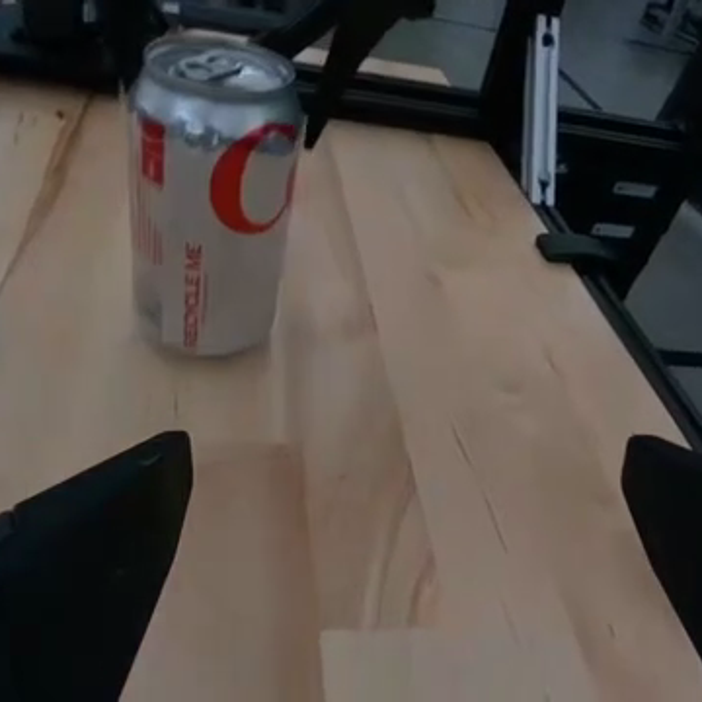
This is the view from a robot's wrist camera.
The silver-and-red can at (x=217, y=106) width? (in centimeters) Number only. 6.2
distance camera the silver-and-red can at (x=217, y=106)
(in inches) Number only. 8.7
